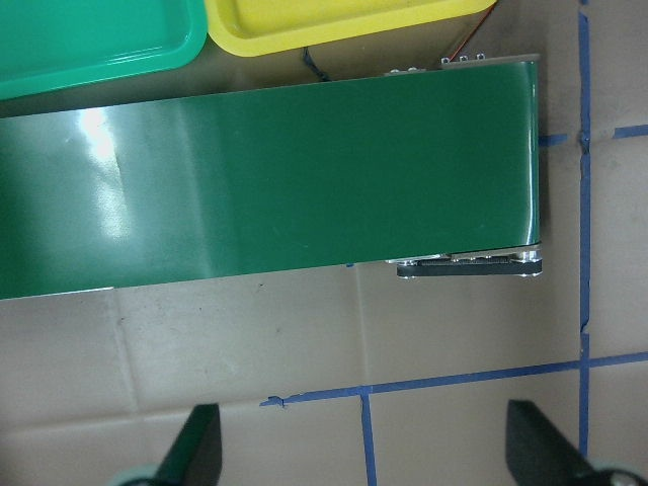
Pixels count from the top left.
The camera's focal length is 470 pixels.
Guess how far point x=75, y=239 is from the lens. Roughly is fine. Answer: 0.39 metres.
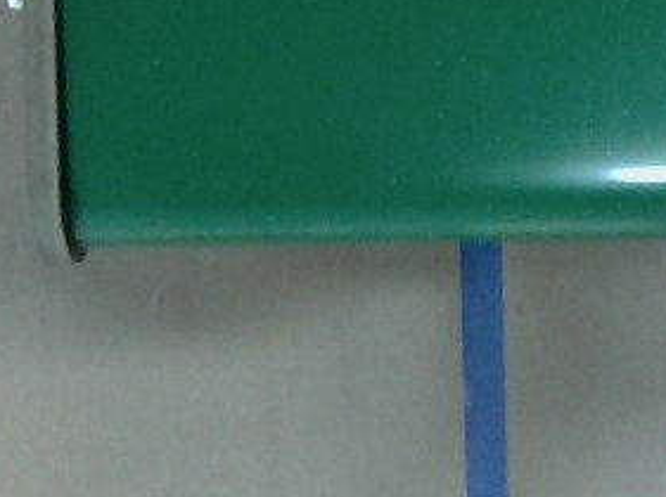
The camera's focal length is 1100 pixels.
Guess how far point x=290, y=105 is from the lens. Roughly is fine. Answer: 0.18 metres.
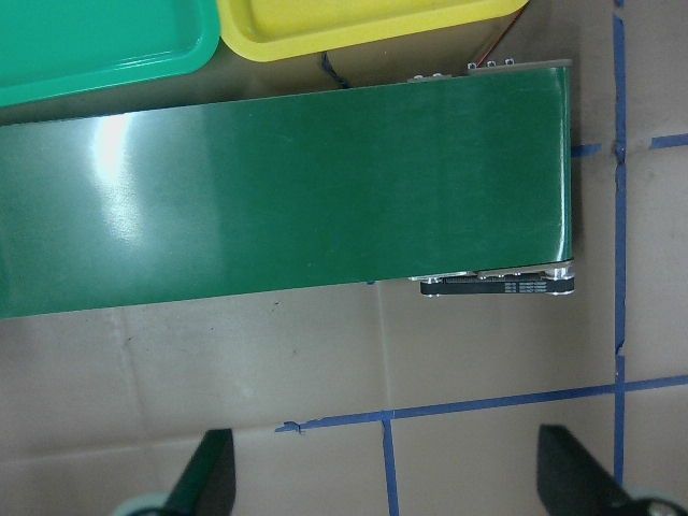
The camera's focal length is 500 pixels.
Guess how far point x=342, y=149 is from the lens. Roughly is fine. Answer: 0.38 metres.
